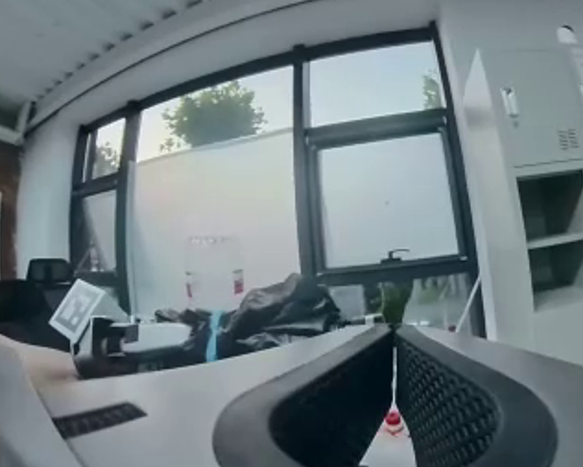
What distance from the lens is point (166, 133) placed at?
228.1 cm

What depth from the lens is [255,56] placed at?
1.884 m

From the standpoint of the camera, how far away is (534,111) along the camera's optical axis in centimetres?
58.1

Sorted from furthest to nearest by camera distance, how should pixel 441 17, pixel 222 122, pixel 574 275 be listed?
pixel 222 122
pixel 441 17
pixel 574 275

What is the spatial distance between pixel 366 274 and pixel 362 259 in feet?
0.297

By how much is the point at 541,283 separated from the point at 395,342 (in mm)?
1260

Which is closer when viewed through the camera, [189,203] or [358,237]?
[358,237]

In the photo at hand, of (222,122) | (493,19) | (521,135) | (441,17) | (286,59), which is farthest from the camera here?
(222,122)

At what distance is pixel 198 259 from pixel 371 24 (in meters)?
1.711

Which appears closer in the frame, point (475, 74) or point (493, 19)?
point (475, 74)

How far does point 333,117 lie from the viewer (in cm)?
169.4

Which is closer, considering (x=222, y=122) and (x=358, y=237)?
(x=358, y=237)

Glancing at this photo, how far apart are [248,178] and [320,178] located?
490mm

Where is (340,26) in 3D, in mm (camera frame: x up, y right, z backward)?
(1355, 226, -1545)

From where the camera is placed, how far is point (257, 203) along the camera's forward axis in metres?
1.830

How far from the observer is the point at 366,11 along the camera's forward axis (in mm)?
1399

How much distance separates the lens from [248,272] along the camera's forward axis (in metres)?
1.852

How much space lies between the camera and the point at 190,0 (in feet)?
5.465

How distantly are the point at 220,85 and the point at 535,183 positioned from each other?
2.218 meters

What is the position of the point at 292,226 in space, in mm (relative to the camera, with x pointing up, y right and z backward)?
(43, 4, -1715)

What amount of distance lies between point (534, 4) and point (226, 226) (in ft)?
7.876

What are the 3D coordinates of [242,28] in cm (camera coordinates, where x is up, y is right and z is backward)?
(133.1, -42.8, -166.9)

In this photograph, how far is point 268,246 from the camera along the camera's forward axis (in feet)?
5.864
